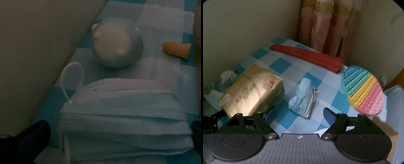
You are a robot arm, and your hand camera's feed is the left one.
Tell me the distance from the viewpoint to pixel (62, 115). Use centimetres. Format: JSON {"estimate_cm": 13.2}
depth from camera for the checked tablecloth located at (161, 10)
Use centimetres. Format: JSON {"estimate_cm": 27.6}
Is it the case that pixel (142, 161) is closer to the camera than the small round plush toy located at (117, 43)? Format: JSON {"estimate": true}
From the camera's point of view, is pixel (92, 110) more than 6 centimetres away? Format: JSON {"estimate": true}
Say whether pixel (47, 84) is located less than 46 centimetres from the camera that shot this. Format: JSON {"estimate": true}
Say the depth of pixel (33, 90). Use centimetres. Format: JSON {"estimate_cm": 17.1}
